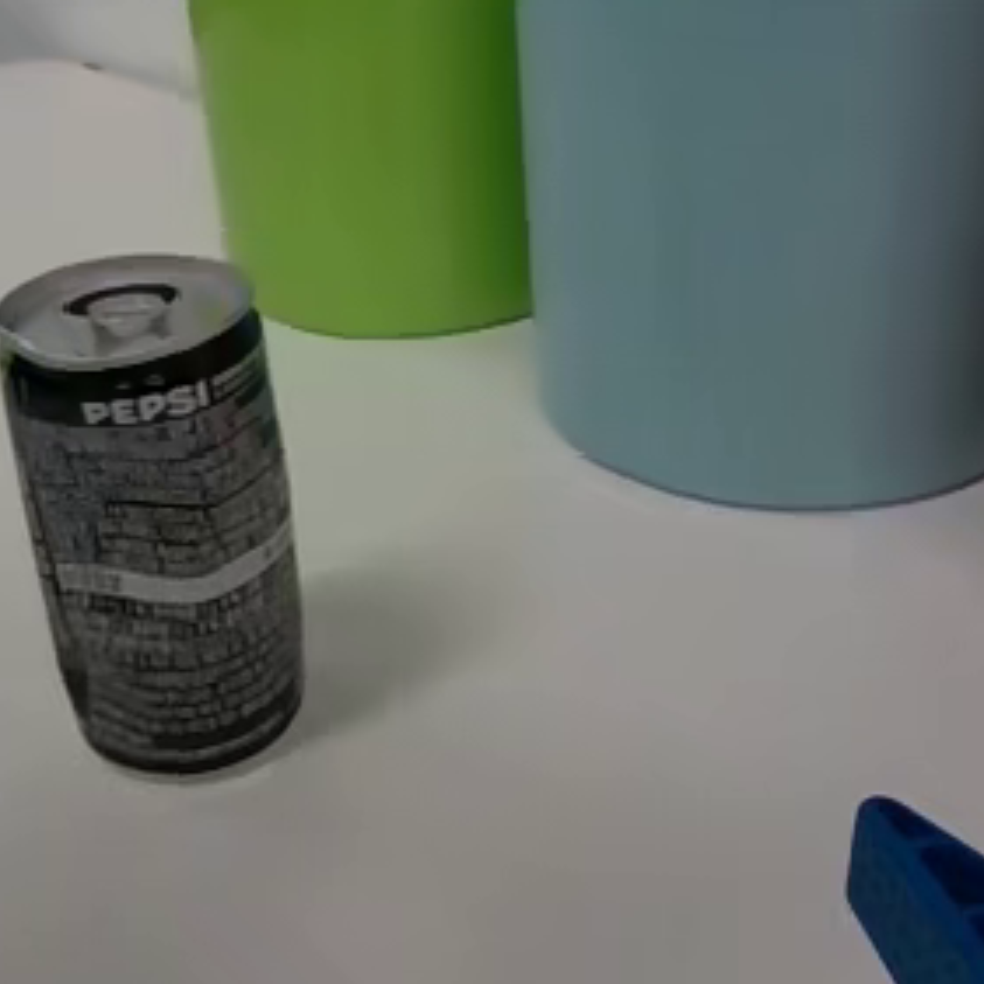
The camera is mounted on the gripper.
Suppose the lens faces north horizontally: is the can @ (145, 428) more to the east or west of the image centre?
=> west
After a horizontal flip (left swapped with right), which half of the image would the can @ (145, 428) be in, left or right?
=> right
